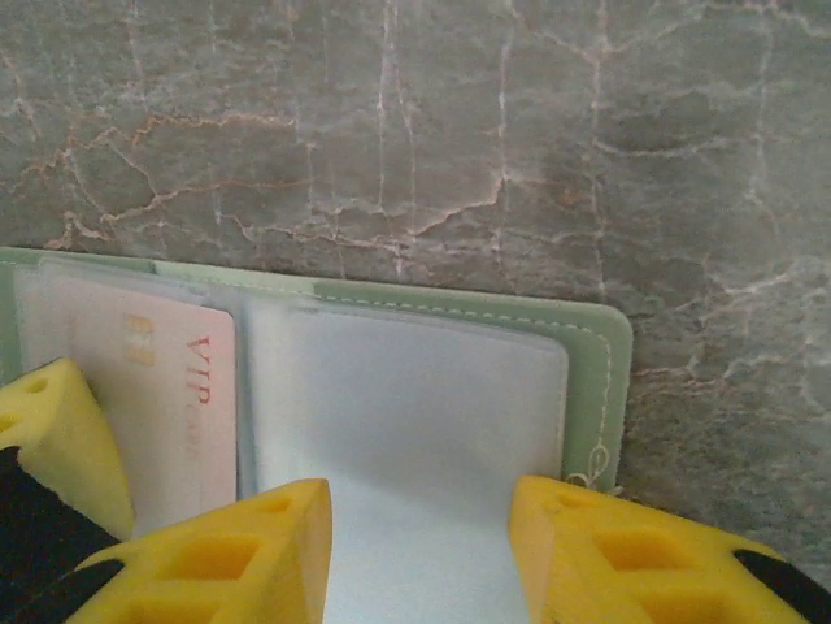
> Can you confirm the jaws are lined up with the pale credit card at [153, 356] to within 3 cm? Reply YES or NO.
NO.
